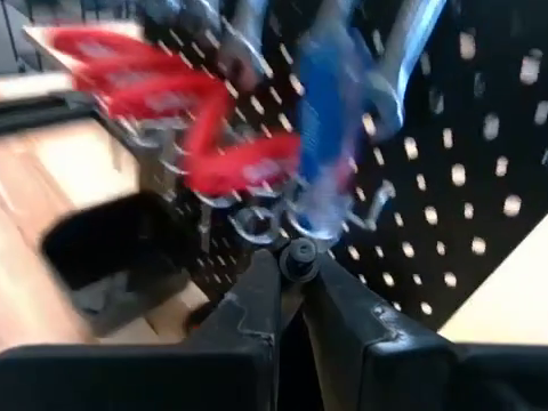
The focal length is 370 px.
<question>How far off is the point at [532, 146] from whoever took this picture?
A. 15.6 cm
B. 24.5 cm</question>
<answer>A. 15.6 cm</answer>
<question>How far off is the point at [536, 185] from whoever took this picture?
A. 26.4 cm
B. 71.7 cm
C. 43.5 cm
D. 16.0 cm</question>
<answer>D. 16.0 cm</answer>
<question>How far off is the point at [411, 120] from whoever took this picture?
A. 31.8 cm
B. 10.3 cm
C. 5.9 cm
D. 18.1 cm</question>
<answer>D. 18.1 cm</answer>
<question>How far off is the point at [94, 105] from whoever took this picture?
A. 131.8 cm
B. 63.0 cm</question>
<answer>B. 63.0 cm</answer>
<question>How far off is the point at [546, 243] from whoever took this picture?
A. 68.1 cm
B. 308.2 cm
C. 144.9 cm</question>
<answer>A. 68.1 cm</answer>
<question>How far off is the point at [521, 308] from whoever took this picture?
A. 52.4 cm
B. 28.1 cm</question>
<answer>A. 52.4 cm</answer>
